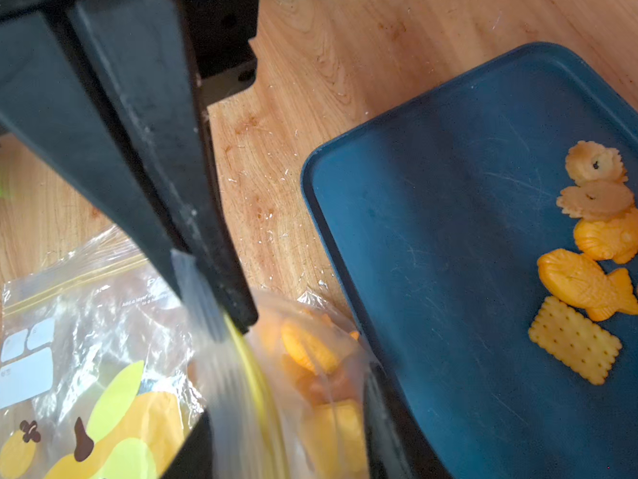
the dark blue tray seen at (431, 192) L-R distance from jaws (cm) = 10.5 right
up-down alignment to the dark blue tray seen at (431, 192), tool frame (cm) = 2.9 down
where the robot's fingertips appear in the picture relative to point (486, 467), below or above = above
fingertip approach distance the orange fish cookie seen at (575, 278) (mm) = 111
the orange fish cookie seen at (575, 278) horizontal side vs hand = right
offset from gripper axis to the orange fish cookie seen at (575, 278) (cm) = 18.2 right; 5.5 down
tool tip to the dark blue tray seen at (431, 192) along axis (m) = 0.184
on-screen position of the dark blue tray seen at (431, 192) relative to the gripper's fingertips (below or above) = above
